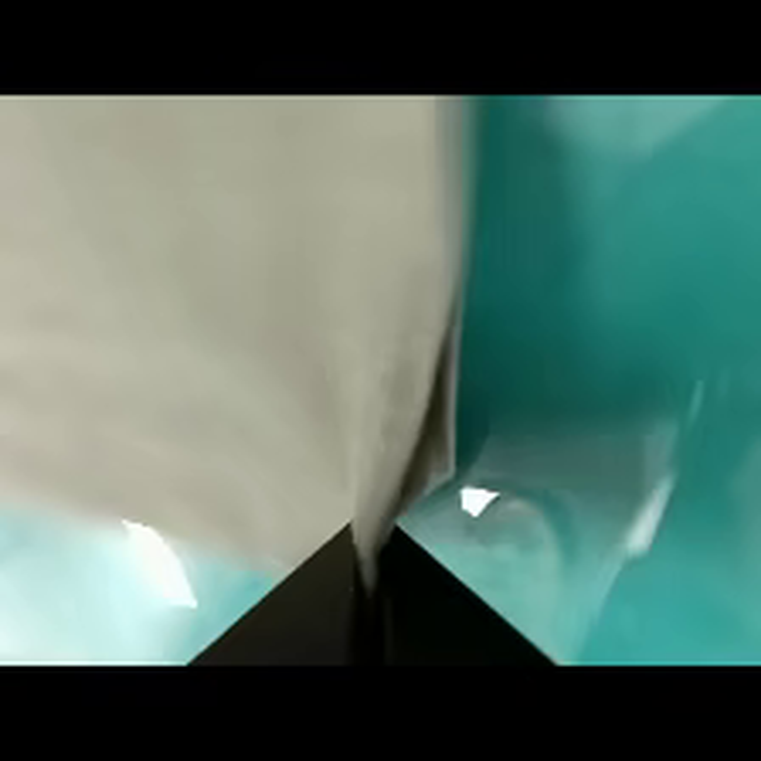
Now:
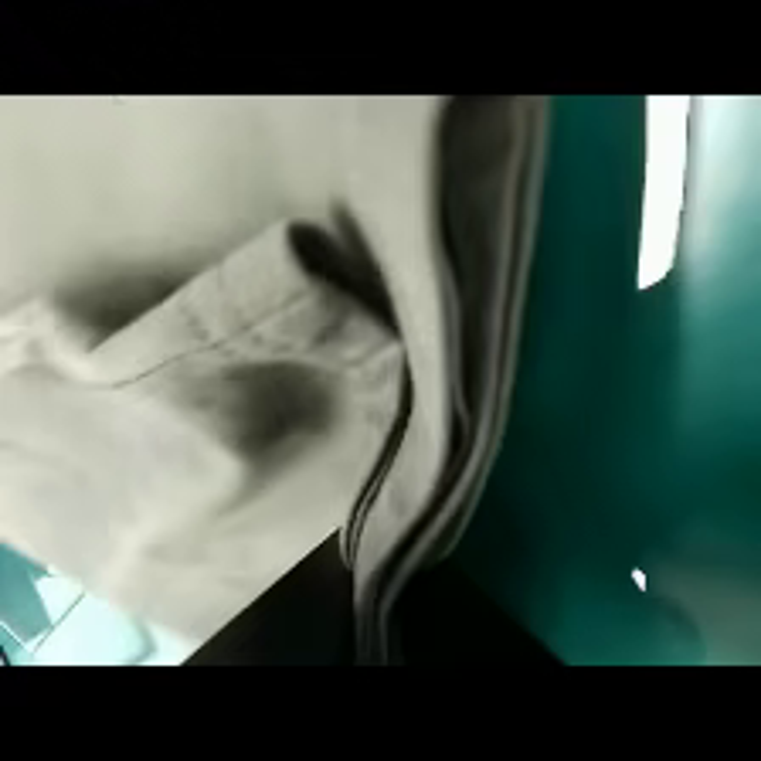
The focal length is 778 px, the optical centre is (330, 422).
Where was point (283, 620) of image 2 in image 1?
on the gripper
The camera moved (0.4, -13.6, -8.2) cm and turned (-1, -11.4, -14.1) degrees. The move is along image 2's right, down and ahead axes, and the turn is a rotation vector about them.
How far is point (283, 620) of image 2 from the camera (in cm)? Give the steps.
In image 1: it moves with the camera, so can't triangulate
Depth ≈ 11.8 cm
